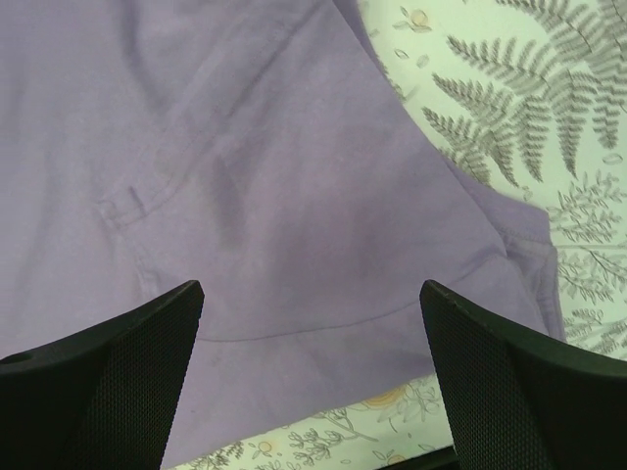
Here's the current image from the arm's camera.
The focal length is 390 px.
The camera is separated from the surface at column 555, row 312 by 9 inches.
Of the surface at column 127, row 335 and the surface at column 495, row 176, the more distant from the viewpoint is the surface at column 495, row 176.
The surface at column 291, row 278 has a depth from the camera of 10 inches.
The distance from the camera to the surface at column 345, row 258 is 9 inches.
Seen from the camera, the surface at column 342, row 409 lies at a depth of 10 inches.
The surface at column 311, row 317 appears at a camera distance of 10 inches.
